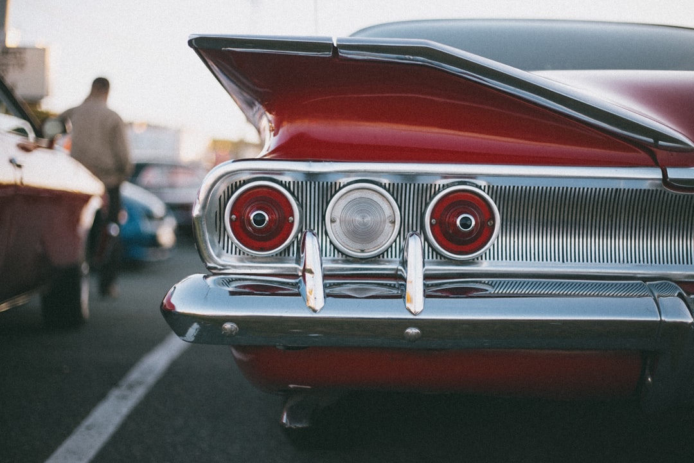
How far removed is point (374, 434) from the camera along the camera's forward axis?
2447 millimetres

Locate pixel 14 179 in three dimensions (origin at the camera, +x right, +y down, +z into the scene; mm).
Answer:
(-1559, -245, 2984)

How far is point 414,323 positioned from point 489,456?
992 mm

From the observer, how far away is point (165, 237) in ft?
25.4

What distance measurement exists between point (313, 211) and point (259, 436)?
3.85 feet

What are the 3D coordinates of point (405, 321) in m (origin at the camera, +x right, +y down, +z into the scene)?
(0.14, 0.22, 1.54)

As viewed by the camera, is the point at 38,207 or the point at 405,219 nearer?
the point at 405,219

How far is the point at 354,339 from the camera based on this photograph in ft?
5.16

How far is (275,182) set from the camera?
1.74 metres

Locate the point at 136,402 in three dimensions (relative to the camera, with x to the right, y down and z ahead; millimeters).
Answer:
(-963, 784, 2914)

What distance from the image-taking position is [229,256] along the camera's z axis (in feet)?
5.82

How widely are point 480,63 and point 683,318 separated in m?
0.79

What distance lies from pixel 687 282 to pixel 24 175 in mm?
2892

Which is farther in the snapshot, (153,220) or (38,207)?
(153,220)

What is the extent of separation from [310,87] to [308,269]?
0.49 meters

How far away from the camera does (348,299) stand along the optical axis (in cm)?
157

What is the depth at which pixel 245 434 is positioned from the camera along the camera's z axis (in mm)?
2527

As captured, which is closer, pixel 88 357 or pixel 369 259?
pixel 369 259

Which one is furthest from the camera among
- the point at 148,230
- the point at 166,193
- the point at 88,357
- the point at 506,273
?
the point at 166,193

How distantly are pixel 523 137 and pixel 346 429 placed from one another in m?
1.22

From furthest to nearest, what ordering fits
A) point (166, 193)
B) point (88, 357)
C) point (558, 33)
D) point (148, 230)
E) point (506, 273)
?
point (166, 193) → point (148, 230) → point (88, 357) → point (558, 33) → point (506, 273)

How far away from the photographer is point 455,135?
67.9 inches

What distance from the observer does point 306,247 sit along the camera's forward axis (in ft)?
5.33
